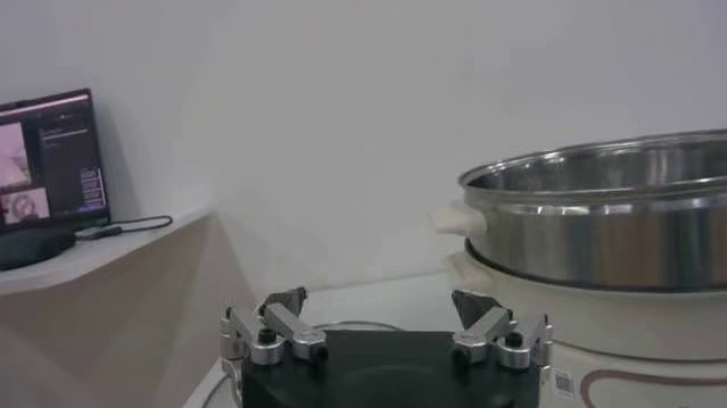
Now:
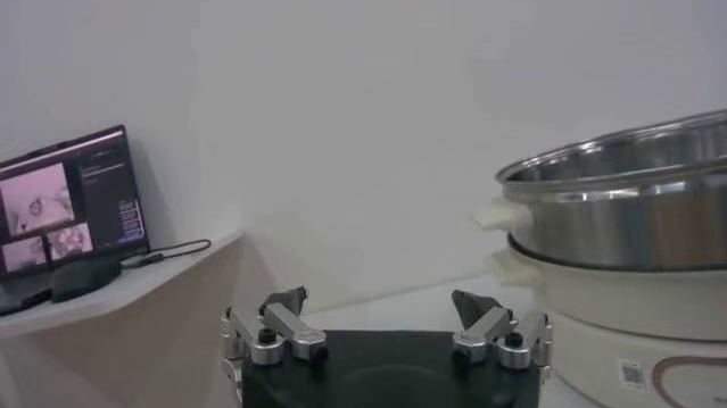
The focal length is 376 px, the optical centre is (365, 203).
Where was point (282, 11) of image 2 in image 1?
out of view
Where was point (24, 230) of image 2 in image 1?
out of view
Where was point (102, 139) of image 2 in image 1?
[66, 101]
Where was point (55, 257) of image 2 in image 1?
[10, 220]
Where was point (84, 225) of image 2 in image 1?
[42, 190]
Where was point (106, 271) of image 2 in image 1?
[56, 242]
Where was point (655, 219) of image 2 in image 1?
[600, 239]
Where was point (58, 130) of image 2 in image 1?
[17, 86]
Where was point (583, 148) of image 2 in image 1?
[546, 157]
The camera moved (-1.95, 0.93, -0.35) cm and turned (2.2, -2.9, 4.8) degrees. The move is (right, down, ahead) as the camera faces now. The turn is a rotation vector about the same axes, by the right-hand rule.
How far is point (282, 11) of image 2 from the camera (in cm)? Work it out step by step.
Same point in image 1: out of view, so can't triangulate
Estimated depth ≈ 68.7 cm
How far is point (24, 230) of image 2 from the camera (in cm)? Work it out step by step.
Same point in image 1: out of view, so can't triangulate
Estimated depth ≈ 78.1 cm
